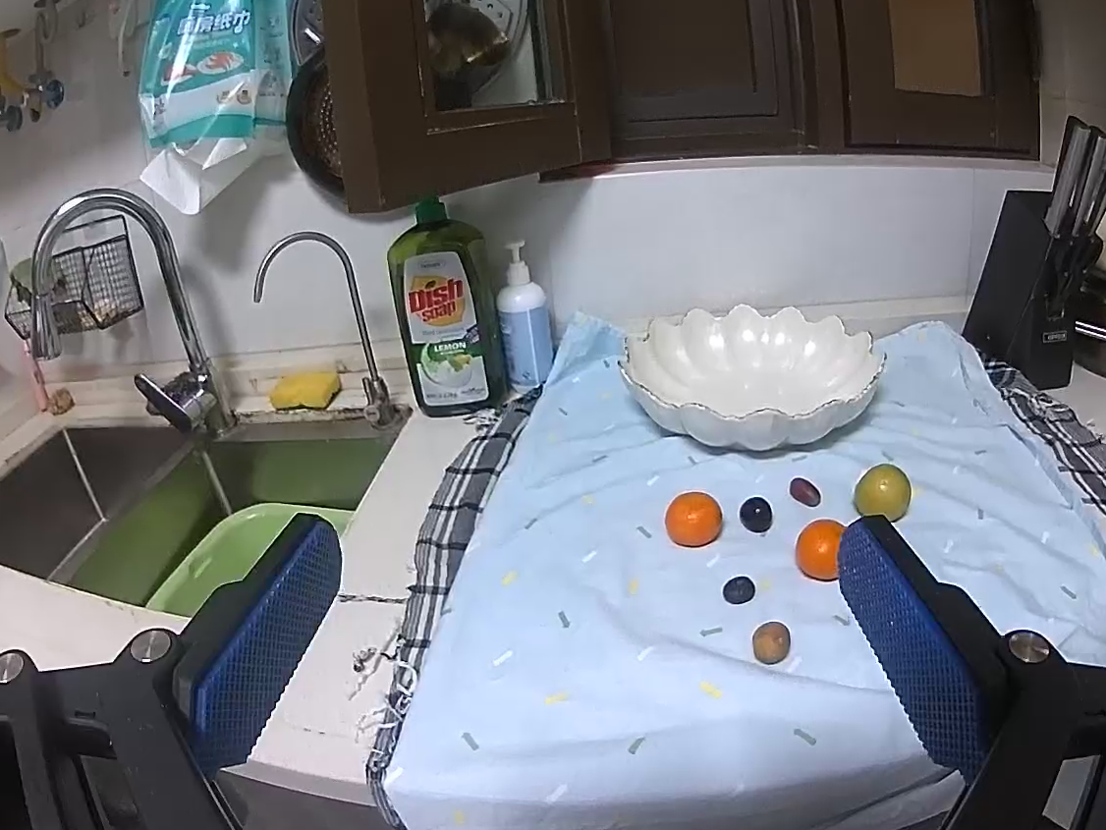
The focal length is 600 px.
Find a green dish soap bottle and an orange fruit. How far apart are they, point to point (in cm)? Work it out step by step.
Green dish soap bottle: at (446, 305), depth ≈ 65.6 cm
Orange fruit: at (691, 514), depth ≈ 45.0 cm
Gap across the image ≈ 29.5 cm
Depth gap = 65.6 - 45.0 = 20.6 cm
Distance = √(gap across the image² + depth gap²) = √(29.5² + 20.6²) = 36.0 cm
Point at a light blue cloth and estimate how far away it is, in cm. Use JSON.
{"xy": [598, 727], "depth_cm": 30.3}
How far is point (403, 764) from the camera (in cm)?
28.1
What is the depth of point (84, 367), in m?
0.84
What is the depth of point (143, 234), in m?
0.75
